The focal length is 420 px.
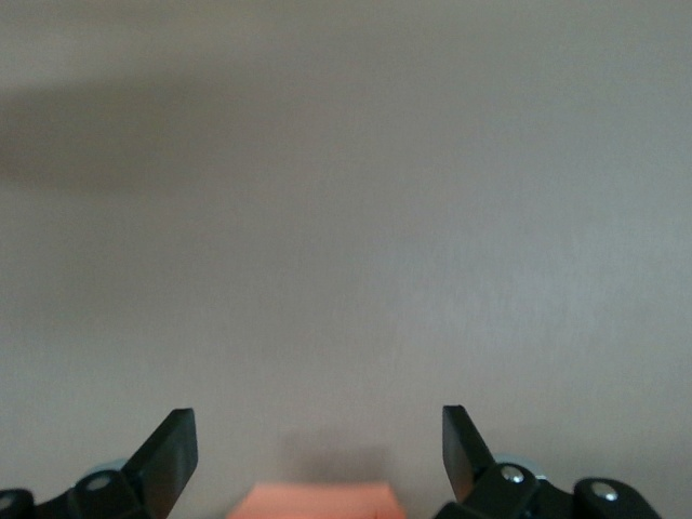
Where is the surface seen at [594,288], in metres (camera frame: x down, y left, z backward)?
(0.015, -0.137, -0.233)

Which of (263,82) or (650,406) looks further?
(263,82)

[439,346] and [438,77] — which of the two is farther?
[438,77]

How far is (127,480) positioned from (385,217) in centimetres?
18.1

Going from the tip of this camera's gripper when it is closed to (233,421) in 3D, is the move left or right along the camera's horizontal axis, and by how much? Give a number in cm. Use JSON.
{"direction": "left", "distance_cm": 4.7}

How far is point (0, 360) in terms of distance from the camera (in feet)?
0.721

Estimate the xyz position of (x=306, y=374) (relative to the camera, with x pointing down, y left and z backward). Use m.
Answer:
(0.059, 0.022, -0.217)

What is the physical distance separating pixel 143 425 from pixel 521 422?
19.1cm

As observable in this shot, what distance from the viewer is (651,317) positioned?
227 mm

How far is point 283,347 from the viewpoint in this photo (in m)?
0.222

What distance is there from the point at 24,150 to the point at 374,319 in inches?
9.59

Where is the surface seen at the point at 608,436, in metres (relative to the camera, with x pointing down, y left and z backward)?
(0.088, -0.130, -0.208)

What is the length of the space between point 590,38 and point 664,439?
0.852 feet

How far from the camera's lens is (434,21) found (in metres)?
0.295

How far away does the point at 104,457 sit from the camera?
0.671ft

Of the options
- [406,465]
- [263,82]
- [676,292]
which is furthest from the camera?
[263,82]

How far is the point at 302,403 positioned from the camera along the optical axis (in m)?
0.213

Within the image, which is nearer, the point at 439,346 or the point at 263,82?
the point at 439,346

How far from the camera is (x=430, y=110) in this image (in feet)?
0.888

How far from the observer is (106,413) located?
211mm

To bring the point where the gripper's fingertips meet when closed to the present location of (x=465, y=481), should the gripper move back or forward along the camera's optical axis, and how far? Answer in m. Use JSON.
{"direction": "back", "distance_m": 0.043}

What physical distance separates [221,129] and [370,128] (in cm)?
9.5

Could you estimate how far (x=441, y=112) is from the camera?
0.270 meters

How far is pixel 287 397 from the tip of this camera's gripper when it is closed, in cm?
5.5

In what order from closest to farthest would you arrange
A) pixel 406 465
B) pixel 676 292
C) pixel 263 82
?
1. pixel 406 465
2. pixel 676 292
3. pixel 263 82

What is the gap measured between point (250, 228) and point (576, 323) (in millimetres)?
190

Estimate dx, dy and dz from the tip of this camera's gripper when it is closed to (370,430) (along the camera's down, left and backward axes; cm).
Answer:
(2.5, -2.2, -4.5)
